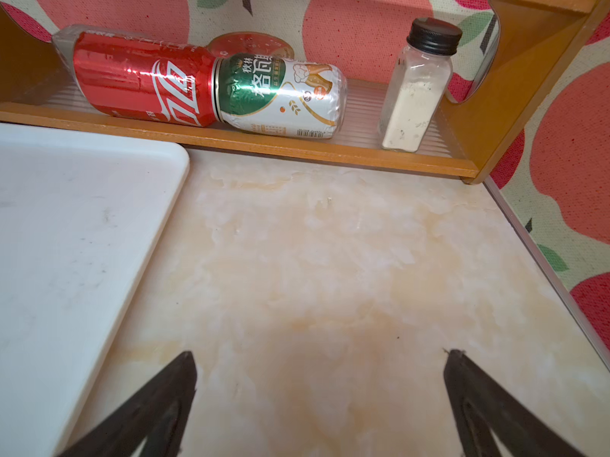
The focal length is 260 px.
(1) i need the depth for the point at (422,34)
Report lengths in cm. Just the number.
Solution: 21
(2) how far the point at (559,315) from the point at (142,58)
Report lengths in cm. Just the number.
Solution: 40
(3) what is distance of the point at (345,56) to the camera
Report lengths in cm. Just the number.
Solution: 37
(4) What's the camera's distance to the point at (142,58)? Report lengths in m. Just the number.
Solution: 0.22
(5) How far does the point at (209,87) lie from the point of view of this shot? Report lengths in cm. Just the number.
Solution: 23
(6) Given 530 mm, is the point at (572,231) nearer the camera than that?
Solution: Yes.
